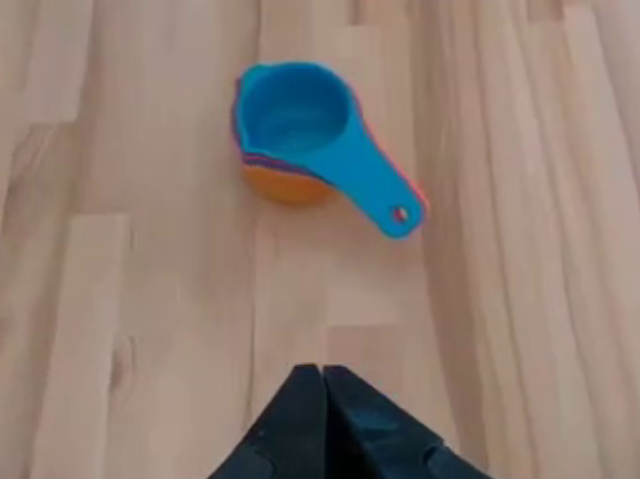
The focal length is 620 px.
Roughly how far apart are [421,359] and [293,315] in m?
0.085

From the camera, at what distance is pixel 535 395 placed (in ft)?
1.240

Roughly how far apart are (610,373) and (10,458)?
0.372 meters

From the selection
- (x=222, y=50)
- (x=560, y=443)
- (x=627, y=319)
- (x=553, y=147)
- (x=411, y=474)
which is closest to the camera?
(x=411, y=474)

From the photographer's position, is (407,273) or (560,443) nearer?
(560,443)

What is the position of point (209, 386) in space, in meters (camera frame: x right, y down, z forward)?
(-0.070, 0.093, 0.380)

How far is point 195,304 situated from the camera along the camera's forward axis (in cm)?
40.2

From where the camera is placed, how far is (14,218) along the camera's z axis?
42.9cm

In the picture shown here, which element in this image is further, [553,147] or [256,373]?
[553,147]

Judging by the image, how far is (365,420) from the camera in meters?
0.081

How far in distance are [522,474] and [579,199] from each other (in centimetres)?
18.6

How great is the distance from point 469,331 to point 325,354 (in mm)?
91

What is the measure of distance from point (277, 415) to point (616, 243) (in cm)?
39.1

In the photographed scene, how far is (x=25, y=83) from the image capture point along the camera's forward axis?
47.8cm

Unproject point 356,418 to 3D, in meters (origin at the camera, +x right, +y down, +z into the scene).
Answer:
(0.005, 0.024, 0.082)

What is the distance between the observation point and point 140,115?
46.4 centimetres

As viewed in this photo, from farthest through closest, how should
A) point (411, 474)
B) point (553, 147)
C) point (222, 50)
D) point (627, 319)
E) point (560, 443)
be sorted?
point (222, 50) → point (553, 147) → point (627, 319) → point (560, 443) → point (411, 474)

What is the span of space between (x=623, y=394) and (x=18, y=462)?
1.218 ft

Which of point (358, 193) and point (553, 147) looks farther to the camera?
point (553, 147)

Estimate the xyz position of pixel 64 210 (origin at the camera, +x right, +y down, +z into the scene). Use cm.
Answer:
(-18.4, -2.1, 43.1)

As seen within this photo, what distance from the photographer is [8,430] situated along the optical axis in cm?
36.8

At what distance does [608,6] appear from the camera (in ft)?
1.638

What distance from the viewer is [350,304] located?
0.402m
